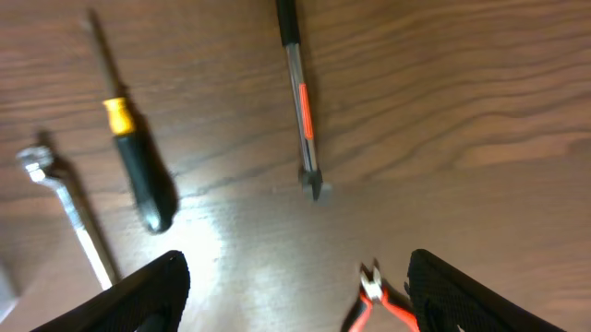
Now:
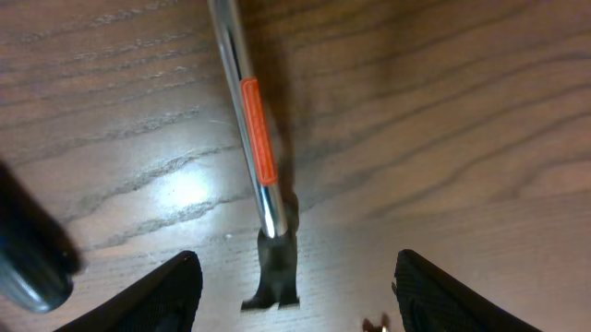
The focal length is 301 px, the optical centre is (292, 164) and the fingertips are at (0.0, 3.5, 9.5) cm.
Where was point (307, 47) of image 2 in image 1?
[328, 73]
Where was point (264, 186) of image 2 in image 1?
[306, 140]
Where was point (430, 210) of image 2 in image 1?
[399, 175]
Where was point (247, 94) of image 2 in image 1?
[302, 91]
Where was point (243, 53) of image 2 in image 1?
[300, 70]
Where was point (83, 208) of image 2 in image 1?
[186, 167]
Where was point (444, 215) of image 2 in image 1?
[408, 179]
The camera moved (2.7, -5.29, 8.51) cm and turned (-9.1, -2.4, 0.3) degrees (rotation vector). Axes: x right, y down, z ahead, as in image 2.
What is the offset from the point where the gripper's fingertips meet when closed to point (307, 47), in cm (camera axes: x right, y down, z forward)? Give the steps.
Same point in image 1: (328, 73)
Lens distortion: small
Without the rotation = (328, 73) rotated by (9.1, 2.4, -0.3) degrees = (343, 17)
Parallax in x = 343 − 307 = 36 px
Pixels from centre = 343 − 292 = 51 px
Depth = (focal length × move right − pixels from centre × move ahead) / parallax = (301 × 2.7 − 51 × 8.51) / 36 = (812.7 − 434.01) / 36 = 378.69 / 36 = 10.5 cm
Right of the camera = (x − centre x) × depth / focal length = (307 − 292) × 10.5 / 301 = 0.5 cm
Down from the camera = (y − centre y) × depth / focal length = (47 − 164) × 10.5 / 301 = -4.1 cm
Offset = (right, down, depth) − fingertips = (0.5, -4.1, 10.5) − (0.0, 3.5, 9.5) = (0.5, -7.6, 1.0) cm
Is that point where the fingertips would close? no
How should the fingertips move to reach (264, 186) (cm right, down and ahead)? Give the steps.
Same point in image 1: (306, 140)
Lens distortion: small
Without the rotation = (306, 140) rotated by (9.1, 2.4, -0.3) degrees = (319, 91)
Parallax in y = 91 − 186 = -95 px
Pixels from centre = 91 − 164 = -73 px
Depth = (focal length × move down − pixels from centre × move ahead) / parallax = (301 × (-5.29) − (-73) × 8.51) / (-95) = (-1592.29 − (-621.23)) / (-95) = -971.06 / (-95) = 10.2 cm
Right of the camera = (x − centre x) × depth / focal length = (264 − 292) × 10.2 / 301 = -0.9 cm
Down from the camera = (y − centre y) × depth / focal length = (186 − 164) × 10.2 / 301 = 0.7 cm
Offset = (right, down, depth) − fingertips = (-0.9, 0.7, 10.2) − (0.0, 3.5, 9.5) = (-0.9, -2.8, 0.7) cm
Is that point where the fingertips would close? no
